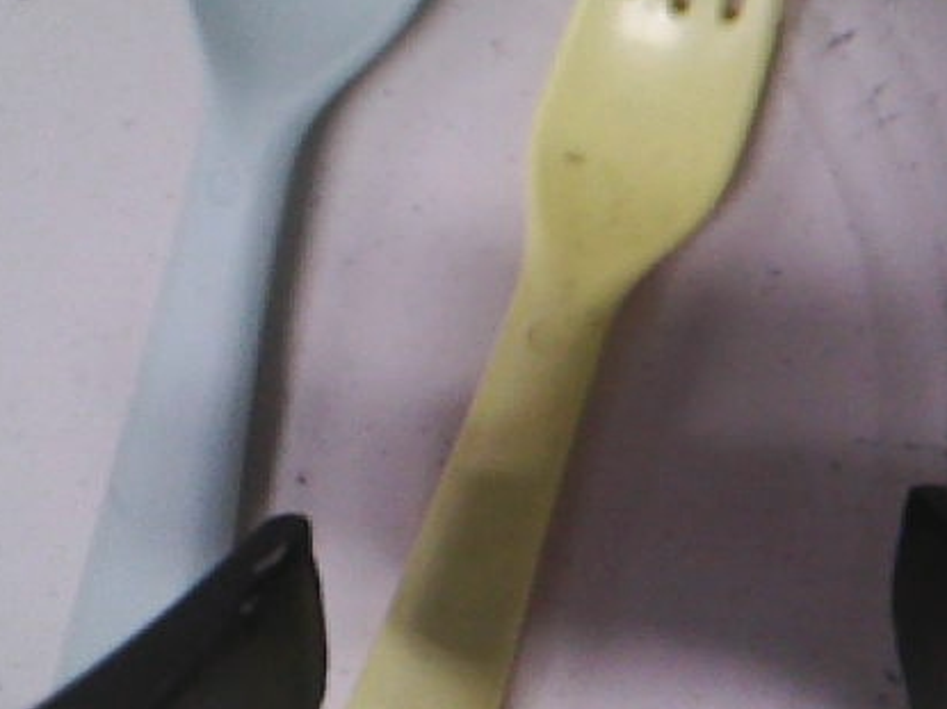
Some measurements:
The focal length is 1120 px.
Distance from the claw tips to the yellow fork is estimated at 5.3 centimetres.
